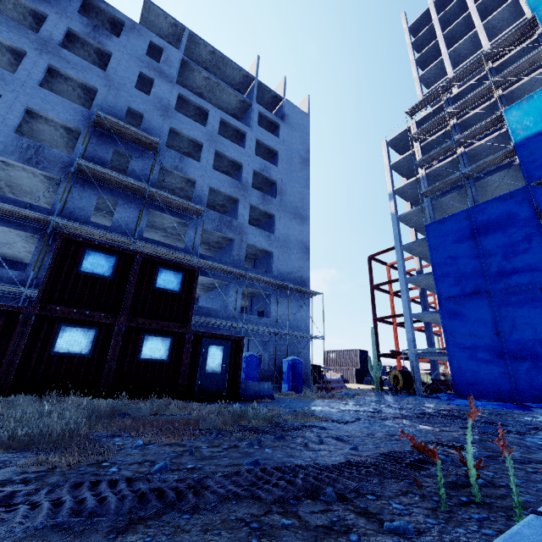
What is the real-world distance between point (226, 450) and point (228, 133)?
29702 millimetres

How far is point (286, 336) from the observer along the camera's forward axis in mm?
23062

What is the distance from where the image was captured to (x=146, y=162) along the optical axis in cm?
2020

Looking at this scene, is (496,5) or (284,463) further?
(496,5)

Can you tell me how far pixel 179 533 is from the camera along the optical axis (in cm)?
190

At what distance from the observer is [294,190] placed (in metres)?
29.2

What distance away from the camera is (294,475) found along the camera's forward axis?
9.36 ft

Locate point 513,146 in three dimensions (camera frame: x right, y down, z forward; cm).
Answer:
(2037, -1049, 2275)

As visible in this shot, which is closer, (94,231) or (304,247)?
(94,231)

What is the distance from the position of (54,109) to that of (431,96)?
3675 centimetres

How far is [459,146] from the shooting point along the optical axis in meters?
27.9

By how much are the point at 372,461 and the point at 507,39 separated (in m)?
39.4

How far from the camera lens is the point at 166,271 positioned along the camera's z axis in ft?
35.5

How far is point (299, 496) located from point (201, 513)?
36.9 inches

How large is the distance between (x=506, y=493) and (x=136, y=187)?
68.0 feet

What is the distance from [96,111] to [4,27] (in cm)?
771

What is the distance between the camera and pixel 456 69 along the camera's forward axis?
3556 centimetres

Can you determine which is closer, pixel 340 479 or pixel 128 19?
pixel 340 479

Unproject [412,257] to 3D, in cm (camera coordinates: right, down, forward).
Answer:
(1766, -164, 3394)

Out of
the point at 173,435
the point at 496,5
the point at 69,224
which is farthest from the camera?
the point at 496,5

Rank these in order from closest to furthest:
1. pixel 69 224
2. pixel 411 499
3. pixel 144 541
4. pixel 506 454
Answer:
pixel 144 541, pixel 506 454, pixel 411 499, pixel 69 224

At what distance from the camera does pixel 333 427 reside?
20.9ft

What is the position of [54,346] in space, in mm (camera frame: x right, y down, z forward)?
(-6575, 2303, 8234)
